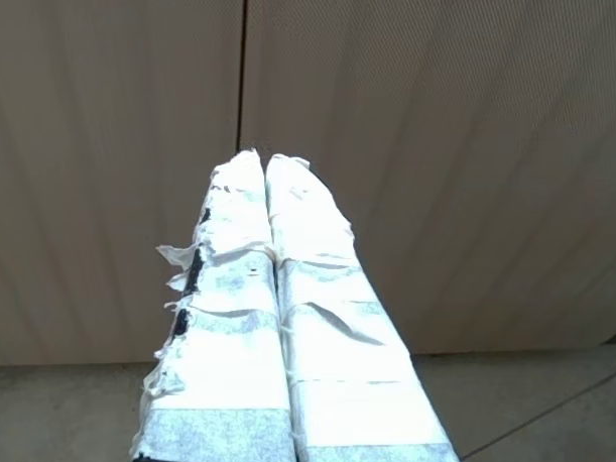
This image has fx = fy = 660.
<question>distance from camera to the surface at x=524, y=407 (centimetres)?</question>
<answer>79.2 cm</answer>
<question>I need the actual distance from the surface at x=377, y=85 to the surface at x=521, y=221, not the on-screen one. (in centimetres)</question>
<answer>20.8 cm</answer>
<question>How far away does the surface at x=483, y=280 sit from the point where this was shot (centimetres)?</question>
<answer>62.0 cm</answer>
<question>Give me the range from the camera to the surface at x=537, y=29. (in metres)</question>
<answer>0.369 m</answer>
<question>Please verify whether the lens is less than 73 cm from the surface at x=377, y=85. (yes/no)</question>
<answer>yes</answer>
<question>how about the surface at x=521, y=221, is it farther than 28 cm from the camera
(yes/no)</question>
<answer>yes</answer>
